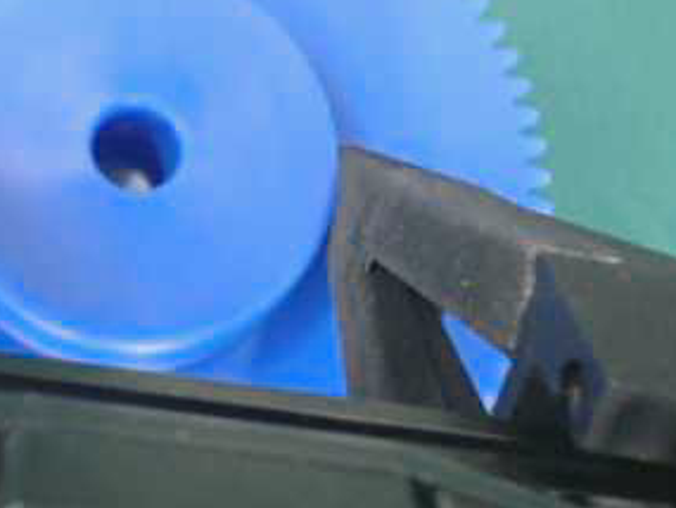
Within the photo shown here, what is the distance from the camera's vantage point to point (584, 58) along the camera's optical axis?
1.051 ft

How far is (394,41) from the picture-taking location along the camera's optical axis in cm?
18.4

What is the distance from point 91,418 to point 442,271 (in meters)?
0.068

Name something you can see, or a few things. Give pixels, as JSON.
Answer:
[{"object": "shaft", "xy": [136, 179]}]

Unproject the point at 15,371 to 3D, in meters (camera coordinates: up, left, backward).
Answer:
(-0.010, 0.026, -0.125)

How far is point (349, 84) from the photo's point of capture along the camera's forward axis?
0.184m

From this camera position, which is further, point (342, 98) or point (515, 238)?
point (342, 98)

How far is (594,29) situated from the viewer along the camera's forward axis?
1.051 feet

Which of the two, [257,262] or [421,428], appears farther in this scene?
[257,262]

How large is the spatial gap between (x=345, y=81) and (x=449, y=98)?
1.3 cm

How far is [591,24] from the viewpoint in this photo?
1.051ft

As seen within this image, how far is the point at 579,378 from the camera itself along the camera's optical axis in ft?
0.424

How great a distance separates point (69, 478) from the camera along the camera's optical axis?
93mm

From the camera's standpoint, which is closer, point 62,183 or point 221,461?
point 221,461

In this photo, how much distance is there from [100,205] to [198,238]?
0.012 m

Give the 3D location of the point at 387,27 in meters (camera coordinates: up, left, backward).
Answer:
(0.027, -0.006, -0.184)

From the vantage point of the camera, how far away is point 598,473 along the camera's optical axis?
0.128 m
